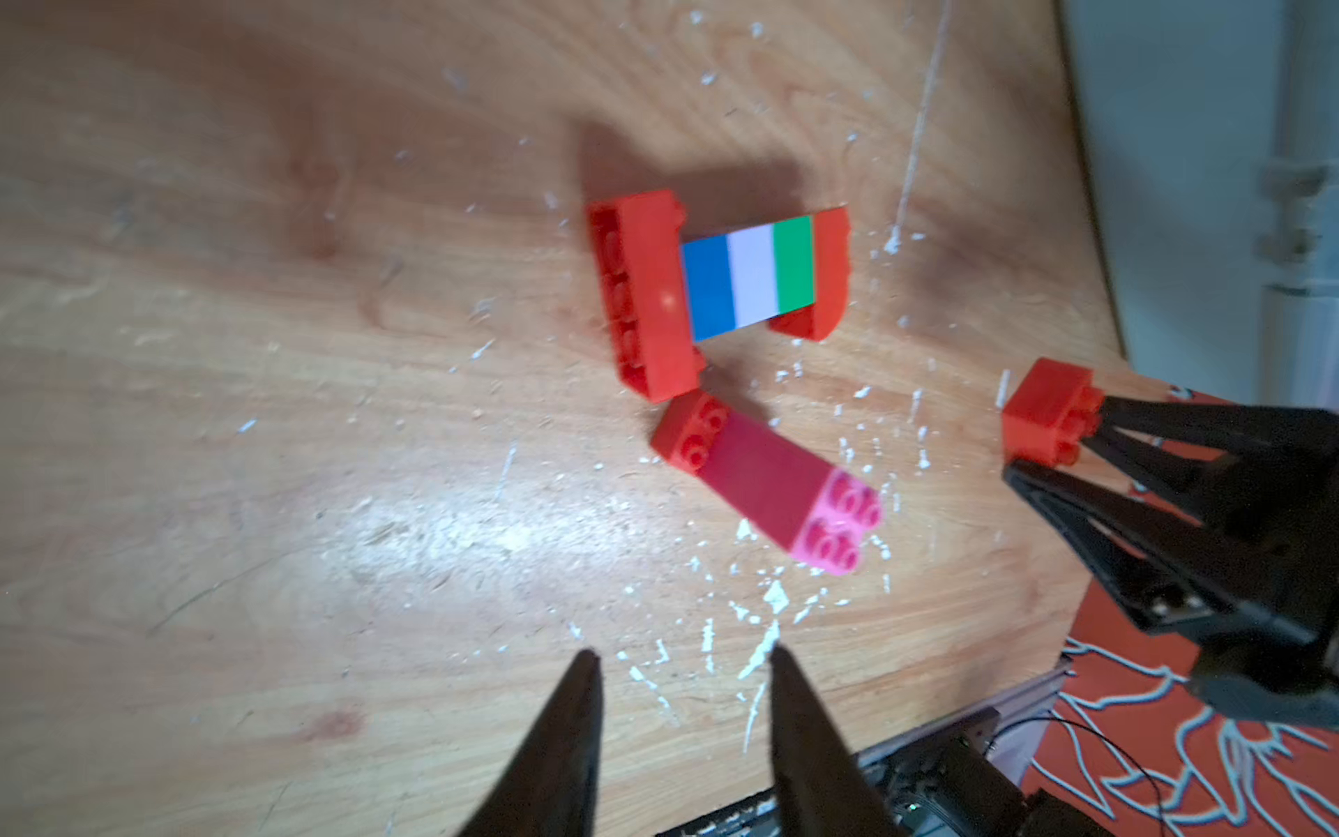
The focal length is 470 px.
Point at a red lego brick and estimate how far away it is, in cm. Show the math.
Location: (1053, 408)
Endpoints: (1043, 464), (1061, 363)
Size in pixels = √((1061 − 1043)² + (464 − 363)²) = 103 px
Physical size ≈ 4.2 cm
Depth = focal length × physical size ÷ size in pixels = 470 × 4.2 ÷ 103 = 19.2 cm
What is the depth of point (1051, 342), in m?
0.360
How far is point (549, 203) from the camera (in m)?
0.156
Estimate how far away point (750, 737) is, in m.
0.298
